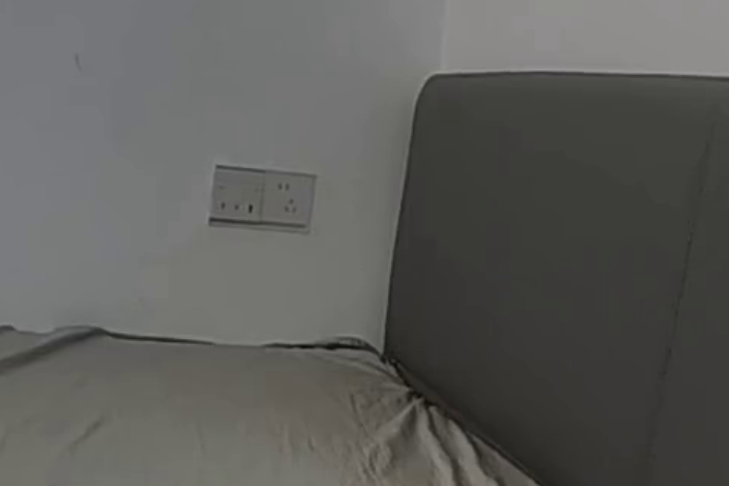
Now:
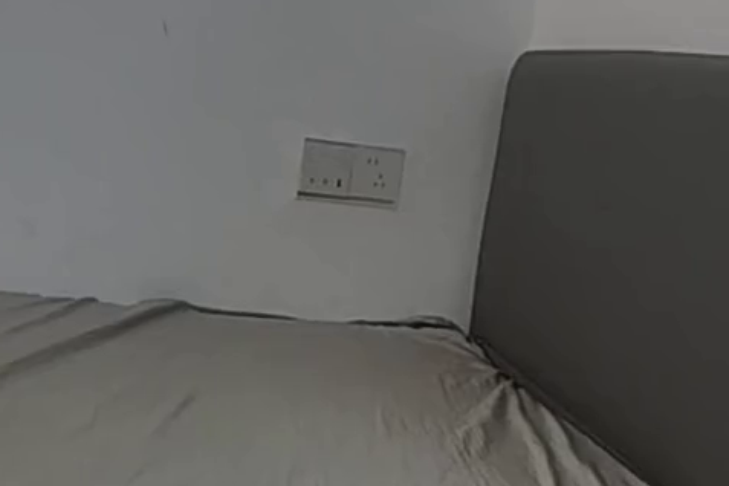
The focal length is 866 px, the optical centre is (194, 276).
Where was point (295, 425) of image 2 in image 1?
[202, 446]
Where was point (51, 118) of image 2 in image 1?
out of view
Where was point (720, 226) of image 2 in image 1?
[614, 241]
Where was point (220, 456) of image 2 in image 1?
[125, 477]
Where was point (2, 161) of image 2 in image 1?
out of view
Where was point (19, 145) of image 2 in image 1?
out of view
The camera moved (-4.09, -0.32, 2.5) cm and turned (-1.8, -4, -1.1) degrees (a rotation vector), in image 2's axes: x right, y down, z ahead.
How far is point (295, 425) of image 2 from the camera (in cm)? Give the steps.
Match in image 1: (202, 446)
Lens distortion: small
Without the rotation = (202, 446) rotated by (1.8, 4, 1.1) degrees = (259, 419)
Parallax in x = 259 - 295 = -36 px
Pixels from centre = 259 - 194 = 65 px
Depth = (focal length · move right - pixels from centre · move ahead) / parallax = (866 · (-4.09) - 65 · 2.5) / (-36) = (-3541.94 - 162.5) / (-36) = -3704.44 / (-36) = 102.9 cm
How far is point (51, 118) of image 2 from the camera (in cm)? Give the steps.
Match in image 1: out of view, so can't triangulate
Depth by eye ≈ 136.1 cm
